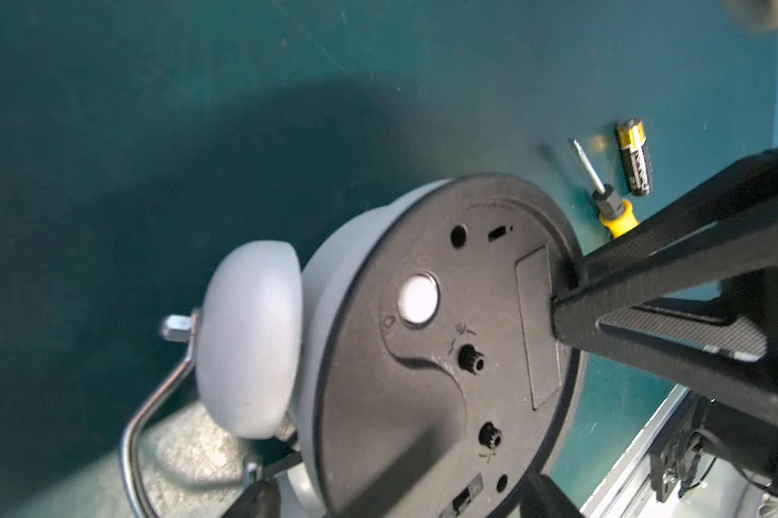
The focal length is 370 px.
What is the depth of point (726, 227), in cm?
11.2
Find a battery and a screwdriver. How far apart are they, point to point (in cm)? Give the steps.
Battery: pixel (628, 130), depth ≈ 22.8 cm
Screwdriver: pixel (617, 219), depth ≈ 23.1 cm
Gap across the image ≈ 5.2 cm
Depth gap = 23.1 - 22.8 = 0.3 cm
Distance = √(gap across the image² + depth gap²) = √(5.2² + 0.3²) = 5.2 cm
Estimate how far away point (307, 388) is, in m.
0.09
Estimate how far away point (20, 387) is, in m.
0.09
